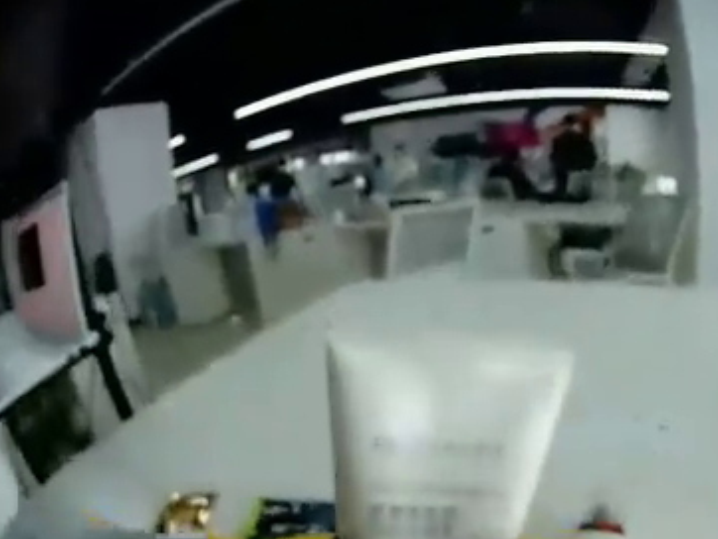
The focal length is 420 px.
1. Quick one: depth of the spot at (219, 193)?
188.0 inches
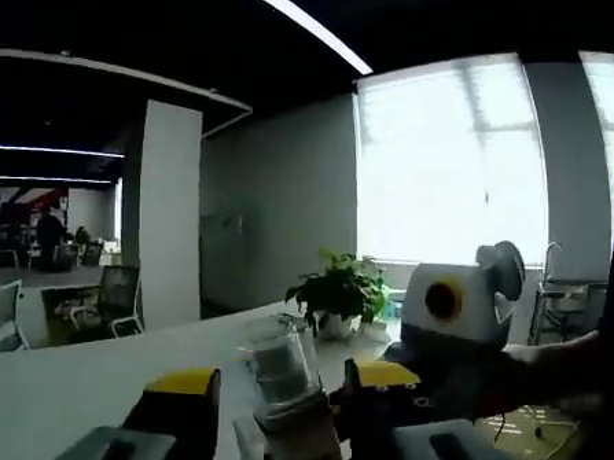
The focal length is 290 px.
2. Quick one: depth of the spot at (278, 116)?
130.4 inches
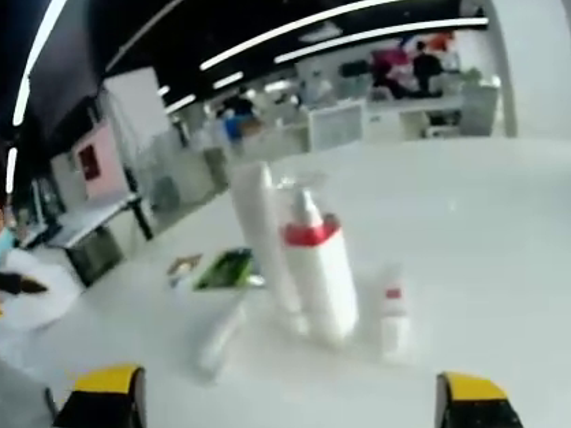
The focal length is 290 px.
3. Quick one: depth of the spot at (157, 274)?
21.3 inches
